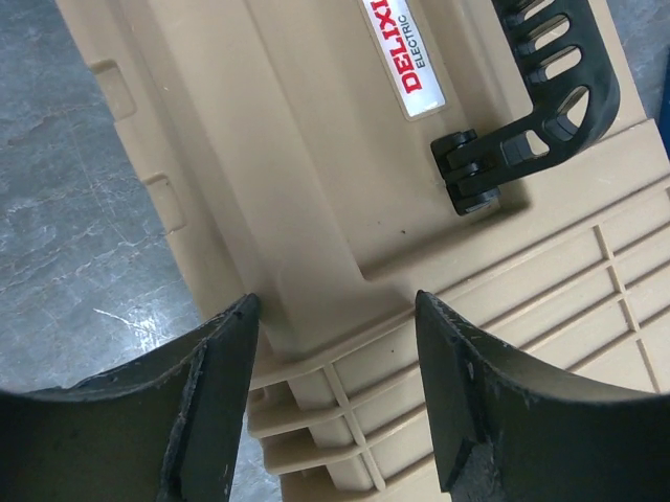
point 516,58 camera range (millimetres): 141
point 319,105 camera depth (millimetres): 169
Euclidean distance point 529,333 to point 644,141 (millimetres): 106
